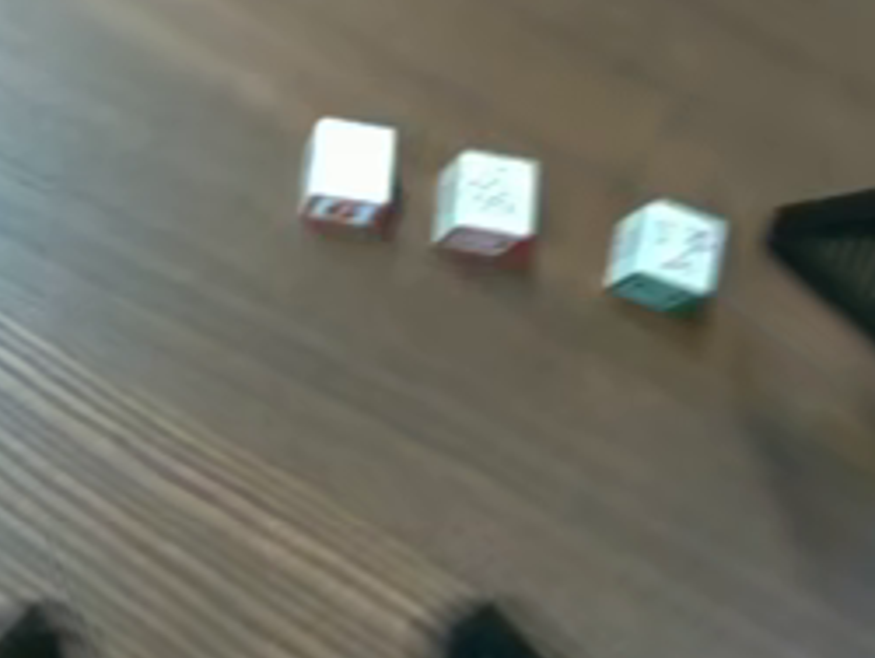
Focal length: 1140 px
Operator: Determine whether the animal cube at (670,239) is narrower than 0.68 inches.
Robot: No.
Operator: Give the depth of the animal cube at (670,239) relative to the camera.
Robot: 43.1 centimeters.
